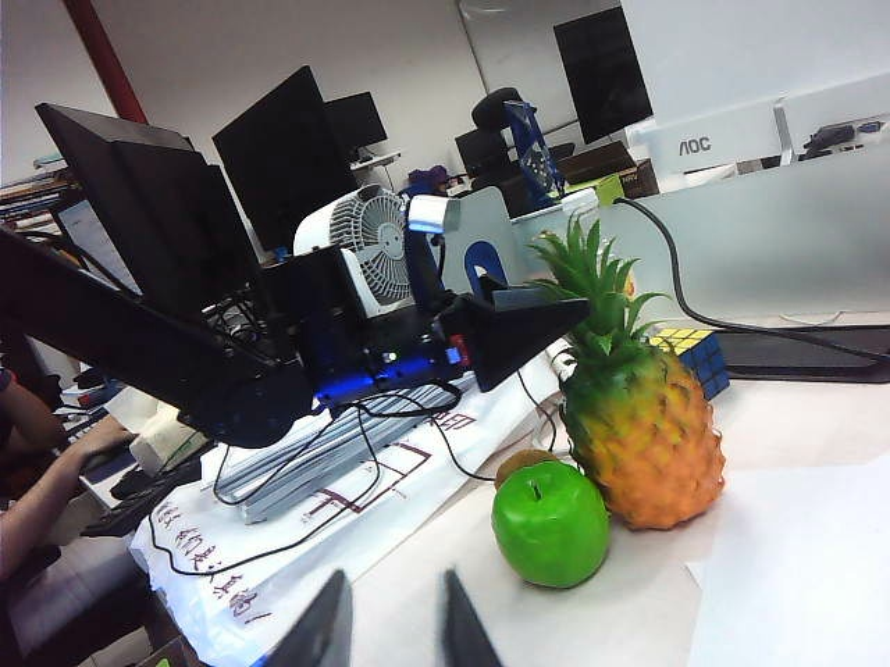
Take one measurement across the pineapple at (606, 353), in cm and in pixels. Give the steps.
Physical span ≈ 21.2 cm
Edges: (554, 235), (681, 520)
Span in pixels = √((681 - 554)² + (520 - 235)²) = 312 px
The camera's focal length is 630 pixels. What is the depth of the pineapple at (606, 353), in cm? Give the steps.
Distance = focal length × physical span / span in pixels = 630 × 21.2 / 312 = 42.8 cm
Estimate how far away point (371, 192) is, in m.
1.057
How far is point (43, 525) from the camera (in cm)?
116.3
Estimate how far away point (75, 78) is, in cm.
326.4
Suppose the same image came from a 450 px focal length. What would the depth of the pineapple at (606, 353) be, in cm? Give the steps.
Distance = focal length × physical span / span in pixels = 450 × 21.2 / 312 = 30.6 cm
